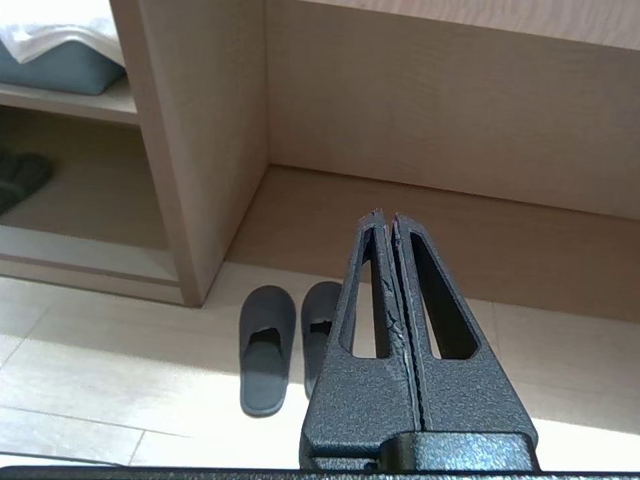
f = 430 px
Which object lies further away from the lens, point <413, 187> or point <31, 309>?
point <413, 187>
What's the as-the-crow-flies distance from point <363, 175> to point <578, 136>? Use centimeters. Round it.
about 56 centimeters
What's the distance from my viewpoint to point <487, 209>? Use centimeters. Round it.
about 115 centimeters
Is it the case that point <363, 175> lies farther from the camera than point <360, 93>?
yes
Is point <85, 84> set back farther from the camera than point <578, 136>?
no
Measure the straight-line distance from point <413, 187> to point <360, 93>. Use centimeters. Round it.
about 31 centimeters
